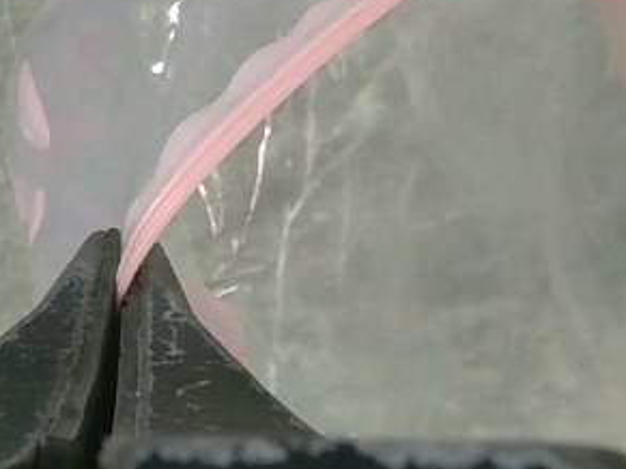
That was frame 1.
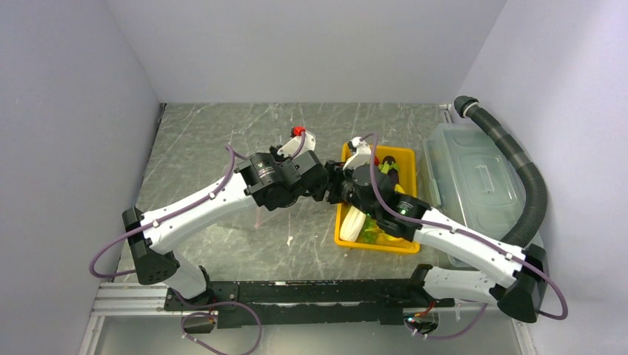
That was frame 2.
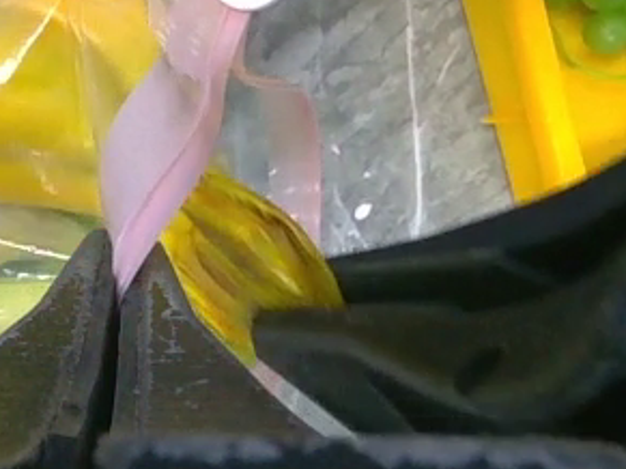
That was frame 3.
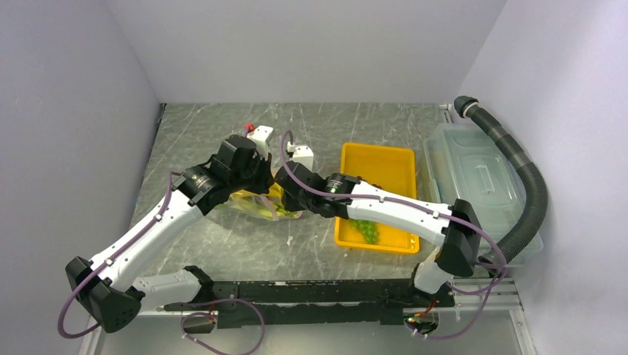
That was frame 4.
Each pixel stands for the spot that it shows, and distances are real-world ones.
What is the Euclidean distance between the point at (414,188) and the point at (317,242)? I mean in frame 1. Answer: About 5.2 cm apart.
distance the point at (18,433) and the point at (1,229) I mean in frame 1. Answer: Approximately 47.5 cm.
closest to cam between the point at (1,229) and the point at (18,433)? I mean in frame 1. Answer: The closer one is the point at (18,433).
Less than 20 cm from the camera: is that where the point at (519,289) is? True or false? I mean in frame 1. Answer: false
